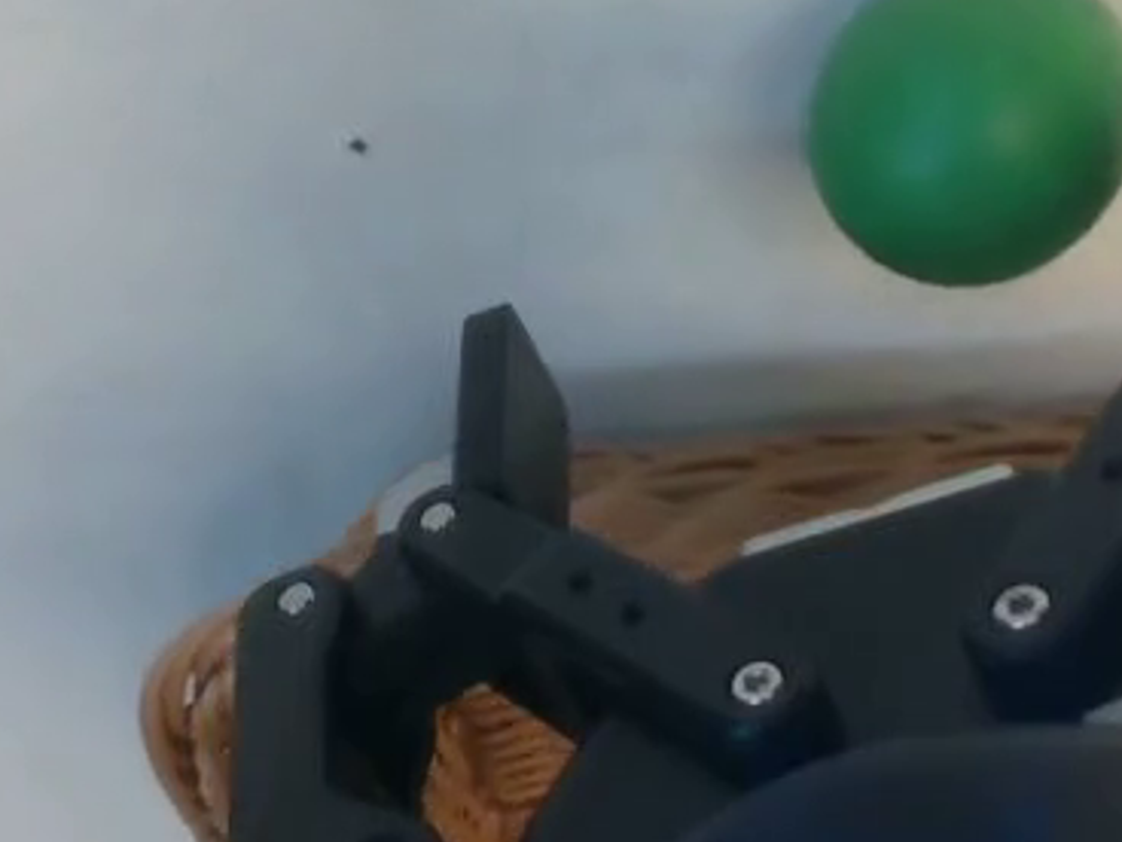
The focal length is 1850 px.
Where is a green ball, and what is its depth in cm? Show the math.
Pixel: (971, 138)
Opposite edges: (864, 7), (1086, 229)
Span in the image = √((1086 − 864)² + (229 − 7)²) = 314 px
Actual span ≈ 4.2 cm
Depth = focal length × actual span ÷ span in the image = 1850 × 4.2 ÷ 314 = 24.7 cm
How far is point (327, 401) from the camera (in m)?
0.328
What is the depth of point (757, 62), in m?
0.269
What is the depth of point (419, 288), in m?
0.306
